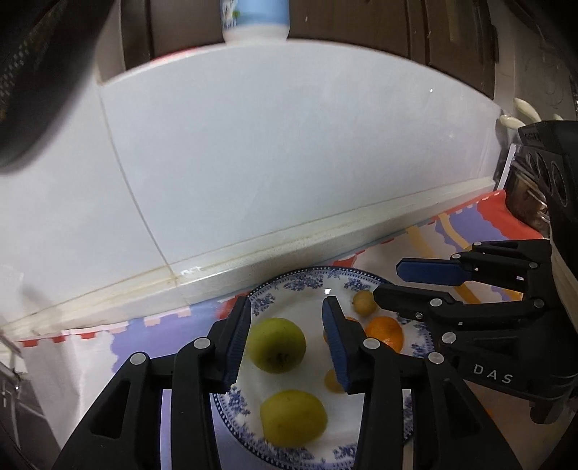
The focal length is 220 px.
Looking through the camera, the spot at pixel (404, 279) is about 6.1 inches away.
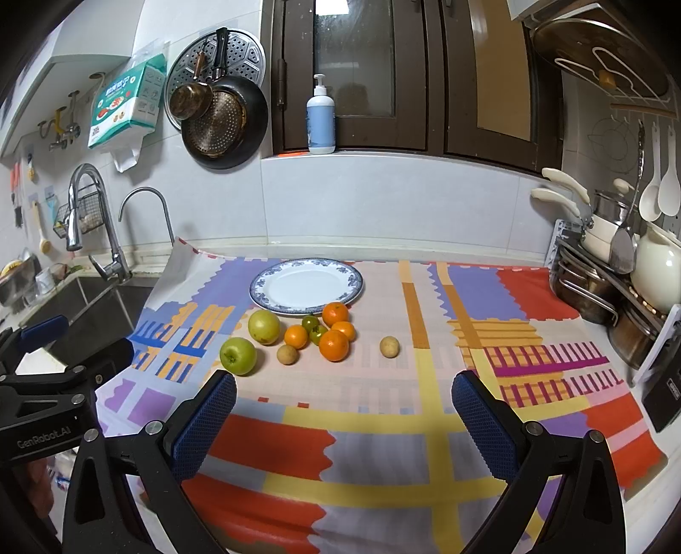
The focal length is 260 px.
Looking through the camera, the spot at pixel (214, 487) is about 7.1 inches away.
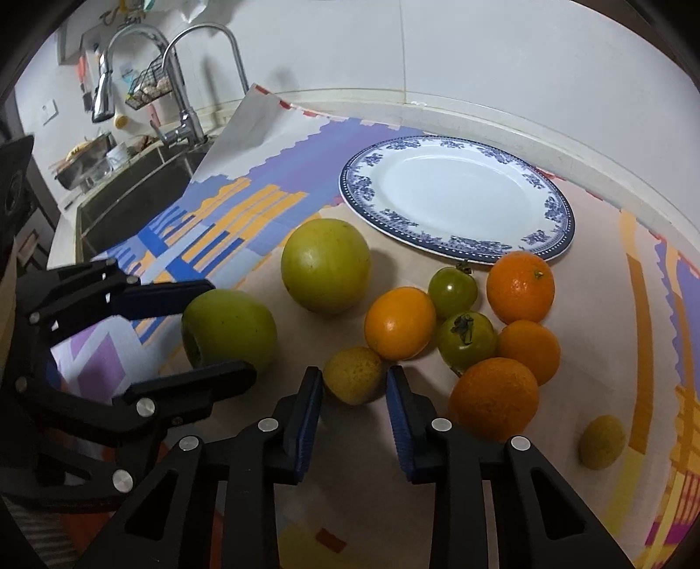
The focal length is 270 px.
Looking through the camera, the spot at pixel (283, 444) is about 2.8 inches away.
